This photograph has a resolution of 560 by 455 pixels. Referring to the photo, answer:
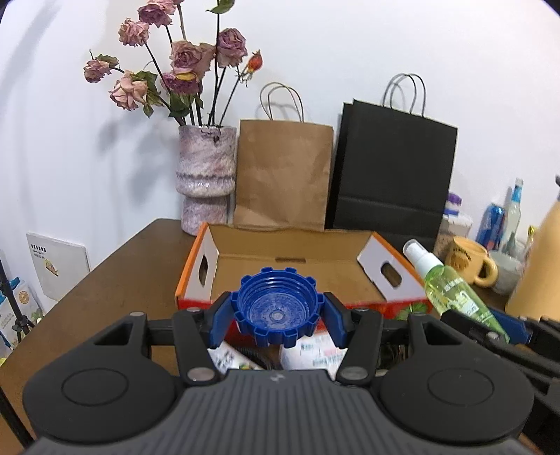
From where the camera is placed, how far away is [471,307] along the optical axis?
14.1 centimetres

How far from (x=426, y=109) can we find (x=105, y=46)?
91.3cm

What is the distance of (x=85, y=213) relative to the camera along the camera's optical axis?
68.5 centimetres

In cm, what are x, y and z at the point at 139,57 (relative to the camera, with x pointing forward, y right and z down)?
(50.7, -37.4, -47.3)

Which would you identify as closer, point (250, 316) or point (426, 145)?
point (250, 316)

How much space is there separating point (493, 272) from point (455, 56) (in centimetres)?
56.1

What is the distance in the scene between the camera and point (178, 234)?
55.8cm

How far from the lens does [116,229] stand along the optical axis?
2.287ft

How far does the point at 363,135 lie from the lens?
46.9 centimetres

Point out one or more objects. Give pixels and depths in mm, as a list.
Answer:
- table (116,280): 367 mm
- cardboard box (298,256): 503 mm

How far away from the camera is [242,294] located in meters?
0.144

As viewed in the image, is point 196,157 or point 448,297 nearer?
point 448,297

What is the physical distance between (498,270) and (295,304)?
54.4 cm

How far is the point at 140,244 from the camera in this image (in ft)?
1.625

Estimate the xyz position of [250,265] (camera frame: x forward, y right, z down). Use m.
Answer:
(0.471, -0.051, 0.057)

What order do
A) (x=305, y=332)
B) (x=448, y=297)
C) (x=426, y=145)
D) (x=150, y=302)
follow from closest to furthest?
(x=305, y=332) → (x=448, y=297) → (x=150, y=302) → (x=426, y=145)

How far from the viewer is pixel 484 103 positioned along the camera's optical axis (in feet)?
1.613

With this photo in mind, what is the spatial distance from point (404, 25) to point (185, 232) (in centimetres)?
75.5
